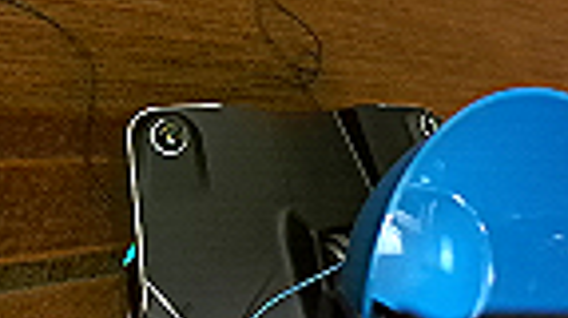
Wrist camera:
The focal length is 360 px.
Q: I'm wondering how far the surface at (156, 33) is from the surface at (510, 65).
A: About 141.9 cm
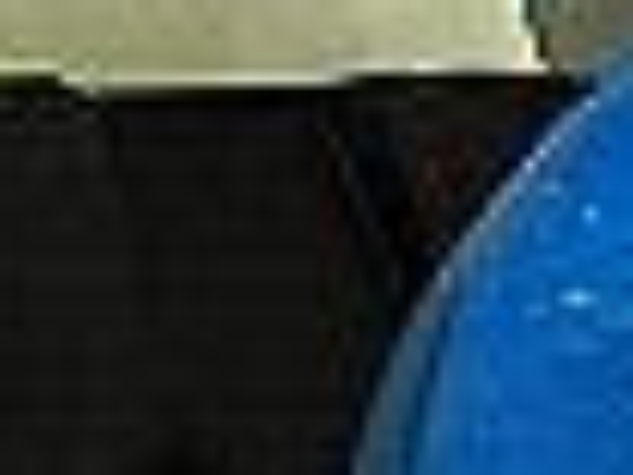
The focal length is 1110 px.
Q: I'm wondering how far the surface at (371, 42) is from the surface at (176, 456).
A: About 65.1 cm
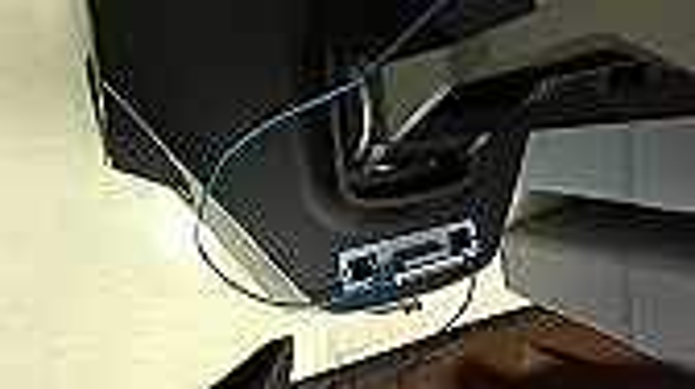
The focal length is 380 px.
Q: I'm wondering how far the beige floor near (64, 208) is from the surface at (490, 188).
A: About 69.2 cm
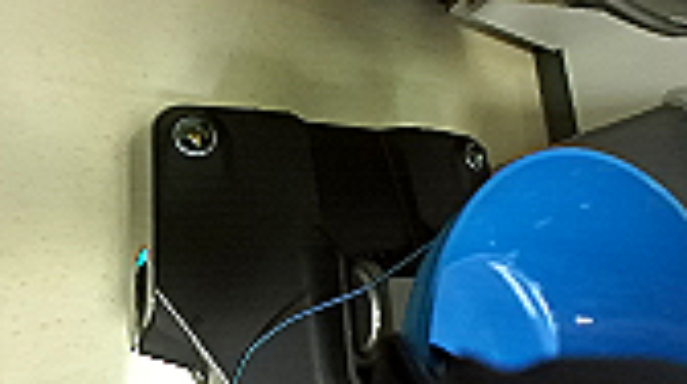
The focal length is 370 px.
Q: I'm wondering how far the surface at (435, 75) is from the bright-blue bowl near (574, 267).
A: About 109.4 cm
